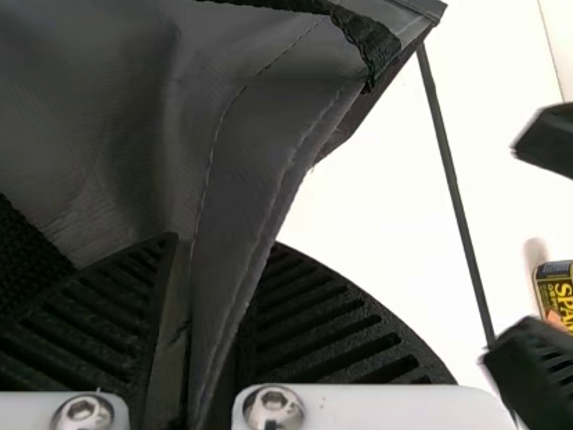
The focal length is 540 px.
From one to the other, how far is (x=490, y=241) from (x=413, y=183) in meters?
0.14

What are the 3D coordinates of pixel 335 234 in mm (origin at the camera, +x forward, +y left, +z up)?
(465, -41, -16)

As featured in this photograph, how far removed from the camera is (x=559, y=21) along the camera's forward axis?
0.76 m

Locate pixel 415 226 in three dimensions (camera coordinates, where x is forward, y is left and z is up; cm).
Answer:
(53.3, -12.4, -1.0)

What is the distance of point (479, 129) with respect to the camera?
62.9 centimetres

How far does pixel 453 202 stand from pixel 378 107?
0.446ft

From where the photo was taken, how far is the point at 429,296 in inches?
20.92

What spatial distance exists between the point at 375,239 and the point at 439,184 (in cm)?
11.8

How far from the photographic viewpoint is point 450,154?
0.59 meters

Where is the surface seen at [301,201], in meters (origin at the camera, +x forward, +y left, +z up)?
(0.445, -0.011, 0.012)

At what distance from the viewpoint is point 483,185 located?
2.029ft

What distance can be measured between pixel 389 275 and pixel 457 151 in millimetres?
181

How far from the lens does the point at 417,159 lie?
1.805 feet

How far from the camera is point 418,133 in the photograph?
21.95 inches

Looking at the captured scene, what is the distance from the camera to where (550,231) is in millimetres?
695

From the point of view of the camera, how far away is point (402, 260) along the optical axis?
1.684ft

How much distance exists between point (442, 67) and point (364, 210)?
0.715ft
